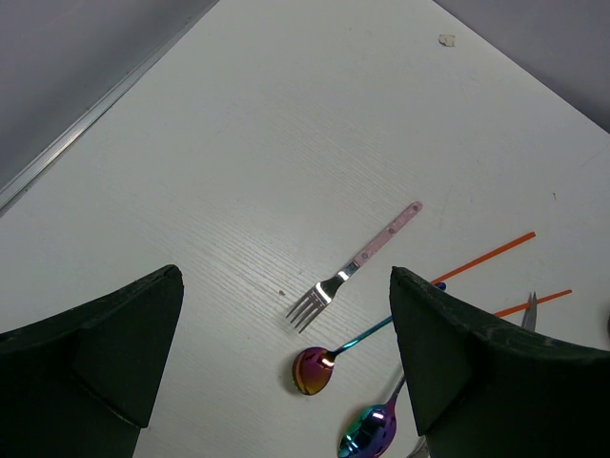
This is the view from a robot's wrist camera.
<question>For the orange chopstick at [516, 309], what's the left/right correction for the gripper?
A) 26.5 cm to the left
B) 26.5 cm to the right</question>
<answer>B</answer>
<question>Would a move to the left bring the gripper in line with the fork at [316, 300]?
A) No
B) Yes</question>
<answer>A</answer>
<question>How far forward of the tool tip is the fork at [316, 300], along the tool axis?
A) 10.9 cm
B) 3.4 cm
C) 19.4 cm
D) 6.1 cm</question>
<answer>A</answer>
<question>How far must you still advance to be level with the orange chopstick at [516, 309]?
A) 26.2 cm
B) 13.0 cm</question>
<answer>B</answer>
